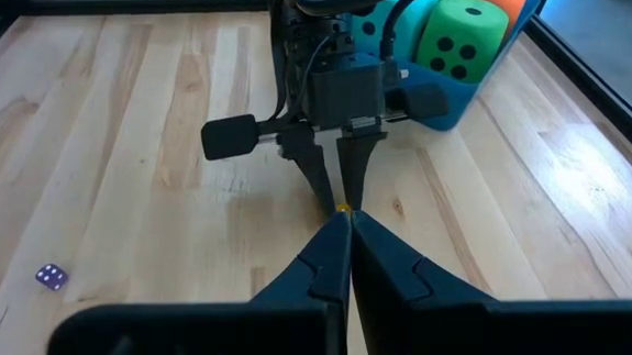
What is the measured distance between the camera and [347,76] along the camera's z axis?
0.220 meters

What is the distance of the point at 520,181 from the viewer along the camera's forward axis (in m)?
0.337

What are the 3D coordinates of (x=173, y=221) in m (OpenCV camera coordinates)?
(-0.117, 0.036, 0.297)

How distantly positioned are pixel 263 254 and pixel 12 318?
0.563ft

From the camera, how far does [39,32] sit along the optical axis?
47.5 cm

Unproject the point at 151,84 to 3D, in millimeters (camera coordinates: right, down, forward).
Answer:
(-189, -107, 412)

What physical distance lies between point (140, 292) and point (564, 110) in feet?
1.541

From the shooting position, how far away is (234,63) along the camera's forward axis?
44.5 cm

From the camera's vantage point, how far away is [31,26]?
483mm

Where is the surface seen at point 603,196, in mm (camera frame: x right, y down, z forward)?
(270, 18, 329)

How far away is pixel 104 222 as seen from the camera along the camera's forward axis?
294mm

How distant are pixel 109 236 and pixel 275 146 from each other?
162 mm

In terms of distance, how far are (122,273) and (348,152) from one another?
19.2 cm

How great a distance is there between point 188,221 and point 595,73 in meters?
0.492

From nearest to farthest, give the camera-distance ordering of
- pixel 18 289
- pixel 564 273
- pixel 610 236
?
pixel 18 289 → pixel 564 273 → pixel 610 236

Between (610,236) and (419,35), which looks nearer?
(610,236)

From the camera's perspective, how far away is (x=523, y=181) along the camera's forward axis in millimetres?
337

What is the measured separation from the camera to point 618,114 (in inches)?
15.49

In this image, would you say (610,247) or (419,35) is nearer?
(610,247)

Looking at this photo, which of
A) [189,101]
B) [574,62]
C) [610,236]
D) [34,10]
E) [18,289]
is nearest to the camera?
[18,289]

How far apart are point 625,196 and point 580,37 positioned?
8.155ft

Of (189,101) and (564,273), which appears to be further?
(189,101)

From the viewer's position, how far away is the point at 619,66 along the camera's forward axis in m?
1.998
